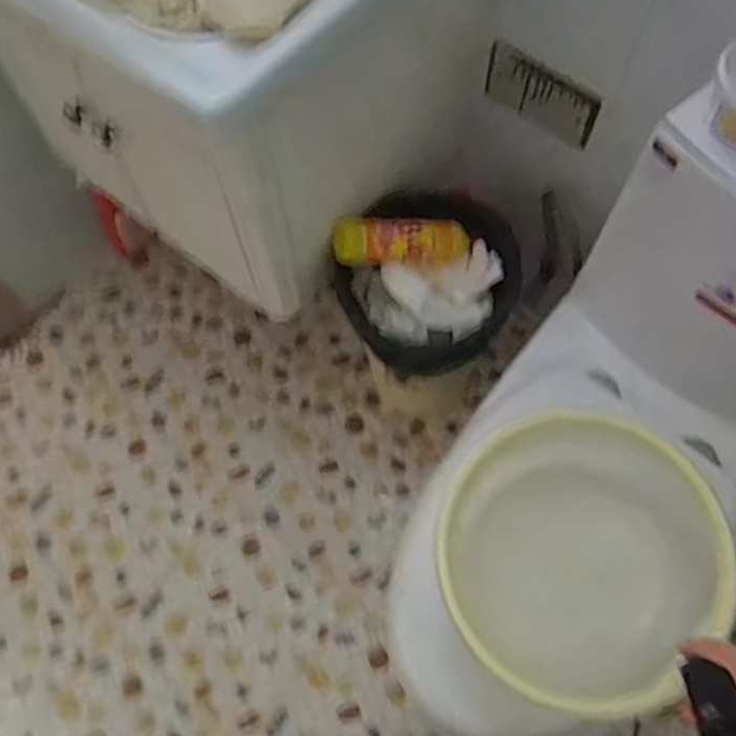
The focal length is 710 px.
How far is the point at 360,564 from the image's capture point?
50.03 inches

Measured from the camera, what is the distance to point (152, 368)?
142.9 cm

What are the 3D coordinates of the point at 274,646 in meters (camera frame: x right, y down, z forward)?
(-0.161, 0.478, 1.215)

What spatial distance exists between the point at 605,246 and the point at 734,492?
13.83 inches

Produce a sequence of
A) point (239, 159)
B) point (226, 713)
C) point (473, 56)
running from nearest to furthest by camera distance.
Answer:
point (239, 159) → point (473, 56) → point (226, 713)

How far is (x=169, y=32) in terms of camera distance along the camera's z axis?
68.9cm

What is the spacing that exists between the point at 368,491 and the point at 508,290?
0.502 meters

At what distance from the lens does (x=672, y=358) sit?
94.4 centimetres

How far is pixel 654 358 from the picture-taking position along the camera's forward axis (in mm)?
961

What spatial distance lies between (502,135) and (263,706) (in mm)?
1002

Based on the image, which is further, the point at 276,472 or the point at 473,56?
the point at 276,472

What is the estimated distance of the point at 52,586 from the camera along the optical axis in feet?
4.172

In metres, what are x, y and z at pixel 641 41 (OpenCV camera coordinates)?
(0.334, -0.399, 0.865)

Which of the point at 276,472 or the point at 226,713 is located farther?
the point at 276,472

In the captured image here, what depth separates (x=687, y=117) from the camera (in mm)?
700

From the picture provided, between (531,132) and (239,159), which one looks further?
(531,132)

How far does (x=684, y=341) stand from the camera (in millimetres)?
915

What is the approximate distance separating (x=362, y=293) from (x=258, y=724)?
730 mm

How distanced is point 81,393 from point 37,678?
518 mm

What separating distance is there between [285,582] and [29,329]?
748 millimetres

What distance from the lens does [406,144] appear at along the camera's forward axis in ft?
3.854

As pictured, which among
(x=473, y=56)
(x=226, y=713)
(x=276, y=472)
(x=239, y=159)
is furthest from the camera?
(x=276, y=472)

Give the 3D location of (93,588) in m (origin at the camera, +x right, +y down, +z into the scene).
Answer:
(-0.489, 0.393, 1.269)
